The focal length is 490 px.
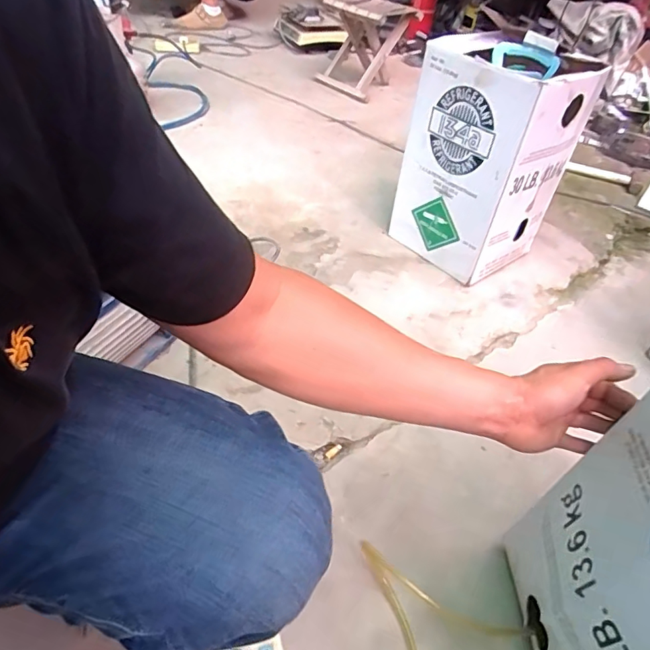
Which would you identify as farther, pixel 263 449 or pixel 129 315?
pixel 129 315

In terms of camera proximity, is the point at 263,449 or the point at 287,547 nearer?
the point at 287,547

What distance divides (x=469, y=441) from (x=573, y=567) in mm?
319

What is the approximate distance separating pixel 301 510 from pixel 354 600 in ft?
1.243

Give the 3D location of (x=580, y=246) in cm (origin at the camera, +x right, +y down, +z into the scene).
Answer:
(63.1, -19.3, 119.5)

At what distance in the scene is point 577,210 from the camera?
4.421 ft

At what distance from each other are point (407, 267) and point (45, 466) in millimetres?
851

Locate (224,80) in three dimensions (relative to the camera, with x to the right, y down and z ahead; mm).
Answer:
(-362, -889, 1770)

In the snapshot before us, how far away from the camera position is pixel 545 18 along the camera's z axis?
1860mm

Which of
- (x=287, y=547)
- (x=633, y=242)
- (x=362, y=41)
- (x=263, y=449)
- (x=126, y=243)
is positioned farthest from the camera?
(x=362, y=41)

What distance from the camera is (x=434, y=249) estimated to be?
41.25 inches

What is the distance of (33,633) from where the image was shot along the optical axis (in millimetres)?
568

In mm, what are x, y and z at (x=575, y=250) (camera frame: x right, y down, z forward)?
(610, -180, 1177)

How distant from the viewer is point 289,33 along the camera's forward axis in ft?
6.557

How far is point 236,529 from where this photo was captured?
29.1 cm

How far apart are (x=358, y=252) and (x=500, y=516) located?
0.595 m

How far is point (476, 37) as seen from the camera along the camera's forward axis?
0.961 meters

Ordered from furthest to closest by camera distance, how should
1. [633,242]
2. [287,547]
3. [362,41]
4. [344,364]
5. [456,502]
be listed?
[362,41] → [633,242] → [456,502] → [344,364] → [287,547]

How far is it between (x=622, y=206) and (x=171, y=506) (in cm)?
146.3

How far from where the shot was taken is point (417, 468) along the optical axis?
0.762 meters

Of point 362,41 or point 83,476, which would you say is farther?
point 362,41

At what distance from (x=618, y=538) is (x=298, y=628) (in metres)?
0.374

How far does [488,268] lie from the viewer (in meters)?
1.027
